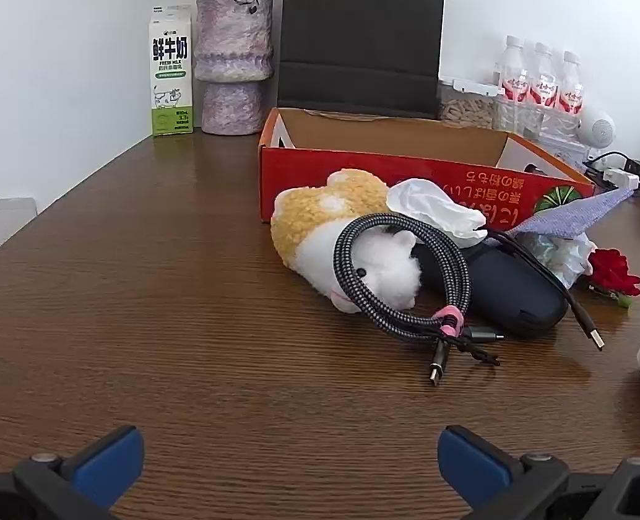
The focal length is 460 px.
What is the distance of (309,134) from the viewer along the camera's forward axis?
60.1 centimetres

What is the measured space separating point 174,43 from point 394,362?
67.5 centimetres

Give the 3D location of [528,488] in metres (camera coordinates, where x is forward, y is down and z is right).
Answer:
(0.078, 0.044, 0.043)

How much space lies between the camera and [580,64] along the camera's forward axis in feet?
2.49

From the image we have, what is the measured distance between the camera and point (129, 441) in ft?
0.37

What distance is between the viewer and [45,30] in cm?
75.0

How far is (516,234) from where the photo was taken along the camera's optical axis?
321 millimetres

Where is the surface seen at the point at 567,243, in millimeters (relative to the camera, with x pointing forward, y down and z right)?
(319, -17, 189)

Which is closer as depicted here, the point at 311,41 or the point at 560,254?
the point at 560,254

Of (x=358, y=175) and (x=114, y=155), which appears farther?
(x=114, y=155)

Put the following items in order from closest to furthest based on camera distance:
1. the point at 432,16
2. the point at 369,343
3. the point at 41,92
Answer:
the point at 369,343 → the point at 432,16 → the point at 41,92

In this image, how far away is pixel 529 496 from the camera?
7.5 cm

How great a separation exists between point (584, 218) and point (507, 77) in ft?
1.88

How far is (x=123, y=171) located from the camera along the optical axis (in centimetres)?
56.3

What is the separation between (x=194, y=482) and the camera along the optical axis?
175 mm

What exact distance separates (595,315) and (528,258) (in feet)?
0.27

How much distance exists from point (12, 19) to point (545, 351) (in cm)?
108.9

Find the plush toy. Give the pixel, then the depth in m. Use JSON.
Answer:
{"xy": [313, 250], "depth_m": 0.296}
